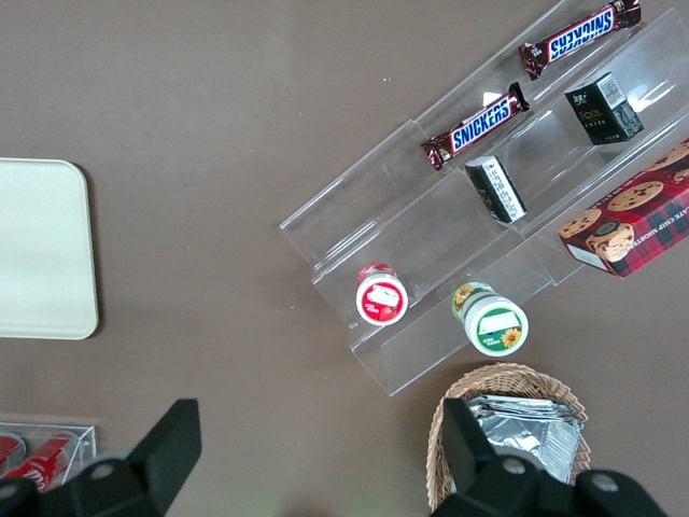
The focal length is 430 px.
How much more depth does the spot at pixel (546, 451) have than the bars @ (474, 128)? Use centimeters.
9.4
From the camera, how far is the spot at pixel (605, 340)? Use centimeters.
64.1
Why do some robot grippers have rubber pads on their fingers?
Rubber pads add friction and a little give, so the gripper can hold things securely without damaging them.
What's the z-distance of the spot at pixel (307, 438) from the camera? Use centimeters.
66.4
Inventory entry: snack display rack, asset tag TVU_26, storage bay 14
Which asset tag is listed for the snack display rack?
TVU_26
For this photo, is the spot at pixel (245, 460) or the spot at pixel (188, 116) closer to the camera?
spot at pixel (188, 116)
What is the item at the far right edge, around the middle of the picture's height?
A box of cookies
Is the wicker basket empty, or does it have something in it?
The basket has a shiny silver foil-like package in it.
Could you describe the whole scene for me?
A clear stepped rack on a brownish-grey surface holds chocolate bars, small black boxes, two lidded round containers and a cookie box. A wicker basket with a silver package sits below it, while a pale flat tray and a clear bin with red cans are on the left. Black gripper parts reach in along the bottom edge.
